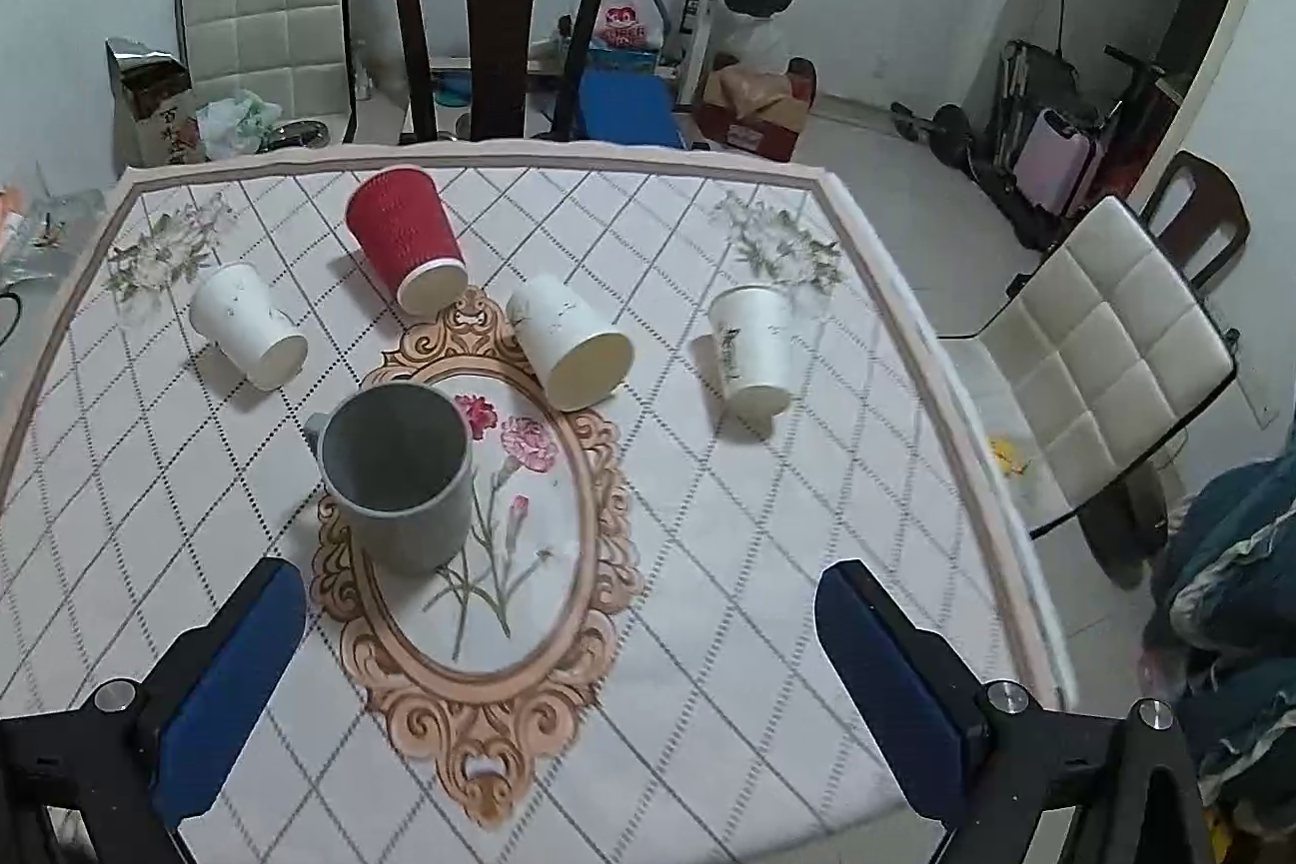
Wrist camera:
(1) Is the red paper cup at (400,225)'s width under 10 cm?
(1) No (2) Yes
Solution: 2
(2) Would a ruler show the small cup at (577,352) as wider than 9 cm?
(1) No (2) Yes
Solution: 1
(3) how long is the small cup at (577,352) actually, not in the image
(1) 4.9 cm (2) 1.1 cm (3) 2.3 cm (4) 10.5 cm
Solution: 4
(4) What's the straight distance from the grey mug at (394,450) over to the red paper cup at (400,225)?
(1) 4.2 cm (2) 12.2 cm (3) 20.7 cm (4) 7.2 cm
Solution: 3
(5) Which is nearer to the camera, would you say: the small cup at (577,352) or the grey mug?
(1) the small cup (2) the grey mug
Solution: 2
